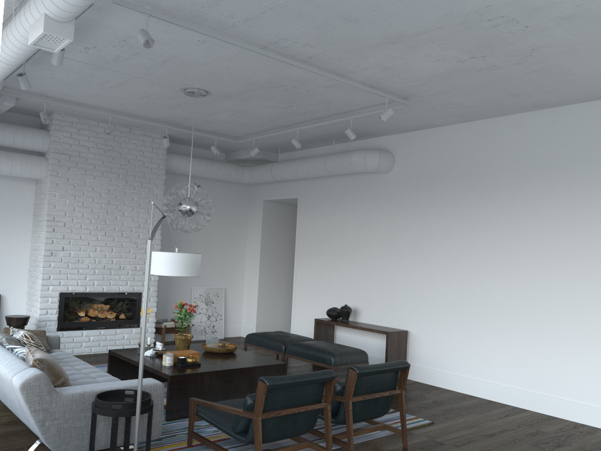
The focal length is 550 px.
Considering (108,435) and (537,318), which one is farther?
(537,318)

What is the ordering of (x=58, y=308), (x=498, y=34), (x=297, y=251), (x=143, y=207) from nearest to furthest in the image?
(x=498, y=34) < (x=58, y=308) < (x=143, y=207) < (x=297, y=251)

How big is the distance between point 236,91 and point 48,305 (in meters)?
3.79

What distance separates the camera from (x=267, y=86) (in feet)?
18.6

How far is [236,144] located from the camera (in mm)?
8816

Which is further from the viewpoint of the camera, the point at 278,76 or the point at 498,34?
the point at 278,76

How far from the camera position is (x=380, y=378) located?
4.36 metres

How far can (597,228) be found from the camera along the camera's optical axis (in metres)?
5.49

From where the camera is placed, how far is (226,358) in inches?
222

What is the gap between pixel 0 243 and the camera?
733cm

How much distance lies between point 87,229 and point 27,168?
42.6 inches

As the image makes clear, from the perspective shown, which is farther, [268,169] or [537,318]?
[268,169]

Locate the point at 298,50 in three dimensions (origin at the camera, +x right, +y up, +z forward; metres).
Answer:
(-0.02, 1.48, 4.65)

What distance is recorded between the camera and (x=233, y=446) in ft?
13.8

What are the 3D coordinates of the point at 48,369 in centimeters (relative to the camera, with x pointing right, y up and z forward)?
(-172, -98, 372)

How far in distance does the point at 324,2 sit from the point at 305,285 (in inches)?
217

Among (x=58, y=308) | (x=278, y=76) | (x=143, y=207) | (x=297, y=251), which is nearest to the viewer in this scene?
(x=278, y=76)

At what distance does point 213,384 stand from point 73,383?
4.07 feet

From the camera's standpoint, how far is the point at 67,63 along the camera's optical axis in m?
5.30

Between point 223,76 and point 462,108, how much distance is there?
2.65 meters

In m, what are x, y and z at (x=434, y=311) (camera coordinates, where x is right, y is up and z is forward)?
(1.67, -1.07, 6.84)

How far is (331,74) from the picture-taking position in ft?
16.6

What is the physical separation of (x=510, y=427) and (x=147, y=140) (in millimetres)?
6025
